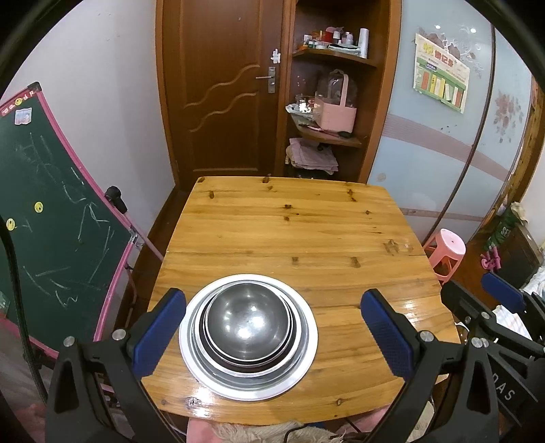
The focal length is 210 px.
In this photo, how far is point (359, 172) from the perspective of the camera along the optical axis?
0.94m

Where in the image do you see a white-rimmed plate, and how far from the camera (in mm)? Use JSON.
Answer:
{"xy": [300, 361], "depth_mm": 276}

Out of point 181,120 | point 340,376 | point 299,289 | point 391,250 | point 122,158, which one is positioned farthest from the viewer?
point 181,120

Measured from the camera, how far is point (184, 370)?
10.49 inches

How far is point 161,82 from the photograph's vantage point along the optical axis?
1.04 metres

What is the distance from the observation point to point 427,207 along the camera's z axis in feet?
3.63

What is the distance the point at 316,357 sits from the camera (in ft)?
0.98

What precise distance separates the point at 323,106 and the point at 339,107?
0.08m

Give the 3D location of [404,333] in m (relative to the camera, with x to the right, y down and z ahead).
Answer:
(0.055, 0.042, 0.066)

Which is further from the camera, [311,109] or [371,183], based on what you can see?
[311,109]

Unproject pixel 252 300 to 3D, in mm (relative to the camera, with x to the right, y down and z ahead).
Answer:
(-26, 95, 279)

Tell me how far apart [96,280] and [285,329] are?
21.80 inches

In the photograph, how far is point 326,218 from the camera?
54.3 centimetres

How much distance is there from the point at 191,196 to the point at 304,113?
0.92 m

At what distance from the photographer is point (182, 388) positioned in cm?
24.3

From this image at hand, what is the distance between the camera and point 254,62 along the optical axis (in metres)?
1.03

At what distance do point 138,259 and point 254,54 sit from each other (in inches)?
59.25

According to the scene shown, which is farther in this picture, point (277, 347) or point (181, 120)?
point (181, 120)

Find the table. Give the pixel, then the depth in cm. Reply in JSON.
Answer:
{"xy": [290, 225], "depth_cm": 51.8}
